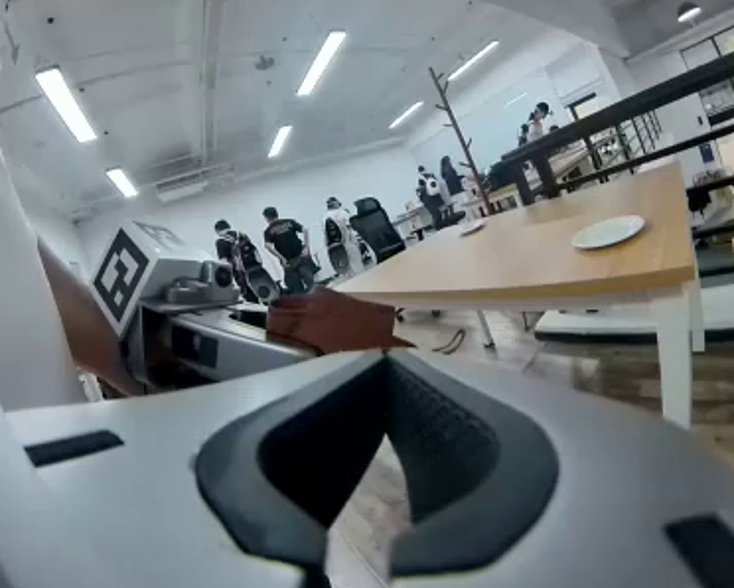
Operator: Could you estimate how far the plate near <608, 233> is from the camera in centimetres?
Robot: Maybe 51 centimeters.
